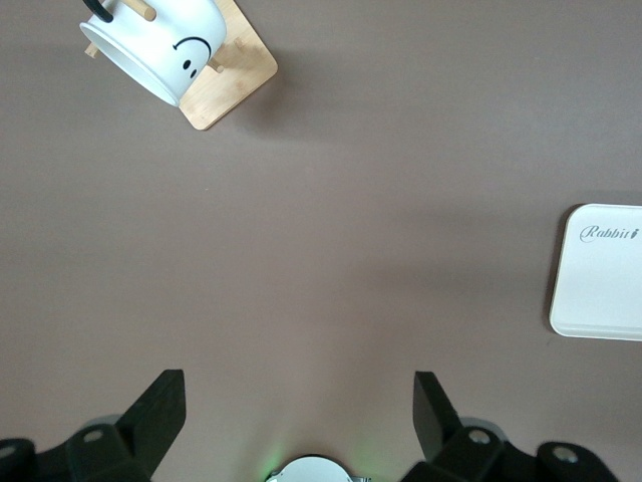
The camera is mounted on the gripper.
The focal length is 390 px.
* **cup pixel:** 162,45
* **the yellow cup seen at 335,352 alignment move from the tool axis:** not in the image
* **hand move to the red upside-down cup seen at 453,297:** no red upside-down cup in this image
